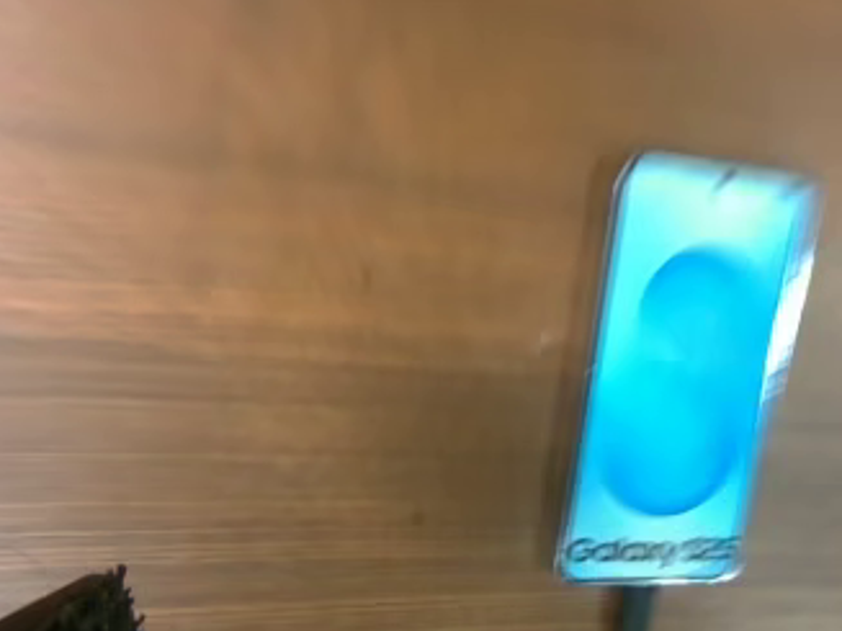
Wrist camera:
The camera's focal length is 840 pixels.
How long is the phone please? Use inches. A rough figure will do.
roughly 6 inches

